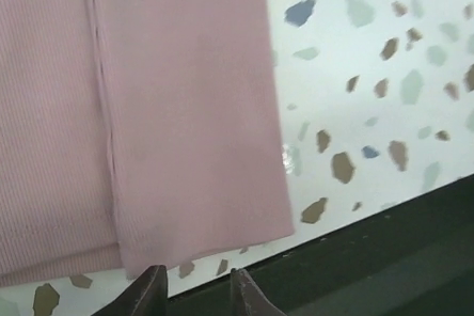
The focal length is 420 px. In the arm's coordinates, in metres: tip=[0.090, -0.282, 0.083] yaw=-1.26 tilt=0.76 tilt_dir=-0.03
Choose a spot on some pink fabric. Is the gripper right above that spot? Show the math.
Pink fabric: pixel (75, 111)
Spot straight below the gripper: (160, 237)
Gap right in the image ≈ -0.040 m
Gap up in the image ≈ 0.062 m
Image right, in the arm's axes = (cos(yaw), sin(yaw)) = (cos(-1.26), sin(-1.26)) = (0.306, -0.952)
Image up, in the arm's axes = (-sin(yaw), cos(yaw)) = (0.952, 0.306)
Move = gap right × image right + gap up × image up = -0.040 × (0.306, -0.952) + 0.062 × (0.952, 0.306) = (0.047, 0.057) m
Goal = tip + move = (0.090, -0.282) + (0.047, 0.057) = (0.137, -0.225) m
Distance to move = √(0.047² + 0.057²) = 0.074 m
Lined up (within 0.02 m)? 0.074 ≥ 0.02, so no
